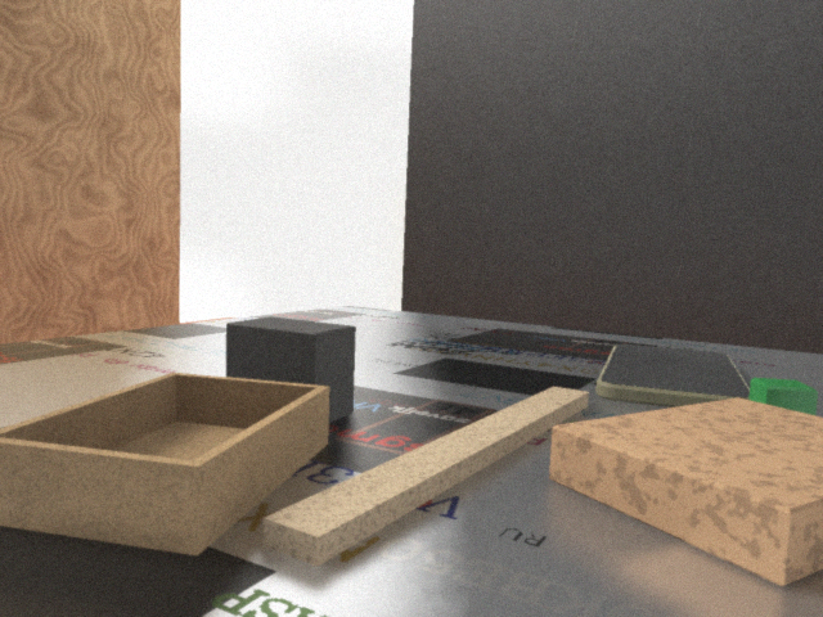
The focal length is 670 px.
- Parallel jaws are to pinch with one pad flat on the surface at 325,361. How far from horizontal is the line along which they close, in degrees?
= 0
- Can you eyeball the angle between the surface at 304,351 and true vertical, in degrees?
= 0
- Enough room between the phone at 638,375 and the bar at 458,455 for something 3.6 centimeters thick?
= no
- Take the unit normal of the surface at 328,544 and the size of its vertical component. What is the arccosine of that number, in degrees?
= 90
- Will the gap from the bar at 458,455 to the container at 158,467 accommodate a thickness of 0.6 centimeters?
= yes
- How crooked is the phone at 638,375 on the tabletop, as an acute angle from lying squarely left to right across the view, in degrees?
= 70
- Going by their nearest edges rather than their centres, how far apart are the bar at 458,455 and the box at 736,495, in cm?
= 2.2
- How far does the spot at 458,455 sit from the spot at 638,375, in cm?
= 17.1
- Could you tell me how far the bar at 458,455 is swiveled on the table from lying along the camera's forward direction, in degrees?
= 32
